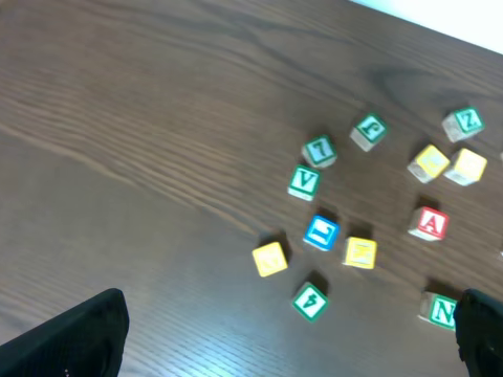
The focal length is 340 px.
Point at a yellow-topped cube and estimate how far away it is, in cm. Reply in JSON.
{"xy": [464, 172], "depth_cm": 39.3}
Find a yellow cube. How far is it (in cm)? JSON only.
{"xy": [268, 254], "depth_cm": 37.0}
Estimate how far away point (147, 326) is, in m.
0.38
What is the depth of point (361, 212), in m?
0.41
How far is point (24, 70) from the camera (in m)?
0.45
